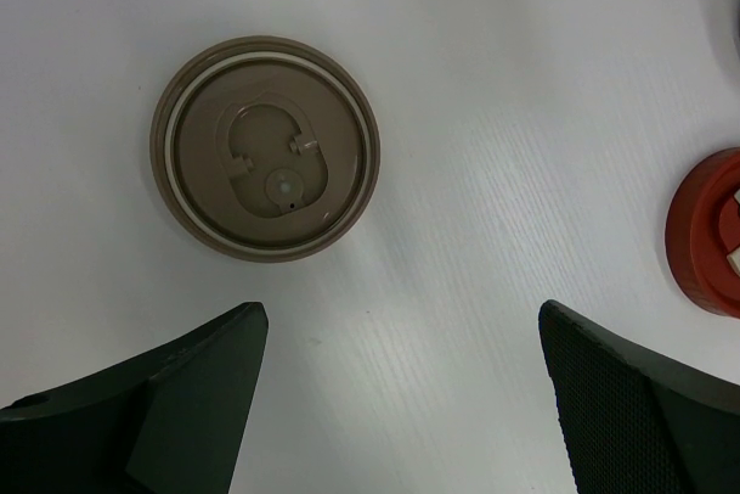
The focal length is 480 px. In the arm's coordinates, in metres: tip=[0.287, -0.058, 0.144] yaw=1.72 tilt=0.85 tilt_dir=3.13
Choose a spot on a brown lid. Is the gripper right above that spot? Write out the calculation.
Brown lid: at (265, 130)
Going straight down, the gripper lands at: (363, 279)
Gap right in the image: about -0.052 m
Gap up in the image: about 0.081 m
Image right, in the arm's axes = (cos(yaw), sin(yaw)) = (cos(1.72), sin(1.72)) = (-0.149, 0.989)
Image up, in the arm's axes = (-sin(yaw), cos(yaw)) = (-0.989, -0.149)
Move = gap right * image right + gap up * image up = -0.052 * (-0.149, 0.989) + 0.081 * (-0.989, -0.149) = (-0.072, -0.063) m
Target = tip + move = (0.287, -0.058) + (-0.072, -0.063) = (0.215, -0.121) m
Distance to move = sqrt((-0.072)^2 + (-0.063)^2) = 0.096 m
Lined up (within 0.02 m)? 0.096 >= 0.02, so no
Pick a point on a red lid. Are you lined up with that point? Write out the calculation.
Red lid: at (722, 218)
Going straight down, the gripper lands at: (363, 279)
Gap right in the image: about 0.225 m
Gap up in the image: about 0.034 m
Image right, in the arm's axes = (cos(yaw), sin(yaw)) = (cos(1.72), sin(1.72)) = (-0.149, 0.989)
Image up, in the arm's axes = (-sin(yaw), cos(yaw)) = (-0.989, -0.149)
Move = gap right * image right + gap up * image up = 0.225 * (-0.149, 0.989) + 0.034 * (-0.989, -0.149) = (-0.067, 0.217) m
Target = tip + move = (0.287, -0.058) + (-0.067, 0.217) = (0.220, 0.159) m
Distance to move = sqrt((-0.067)^2 + 0.217^2) = 0.227 m
Lined up (within 0.02 m)? 0.227 >= 0.02, so no
